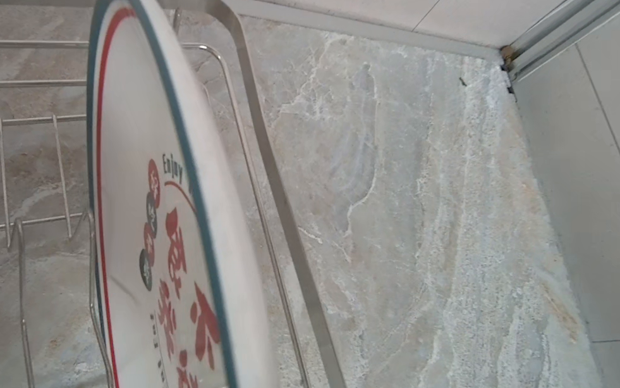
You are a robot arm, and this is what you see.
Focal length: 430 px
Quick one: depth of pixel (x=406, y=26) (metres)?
~0.495 m
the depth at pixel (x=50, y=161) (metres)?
~0.264 m
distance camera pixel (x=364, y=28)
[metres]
~0.443 m
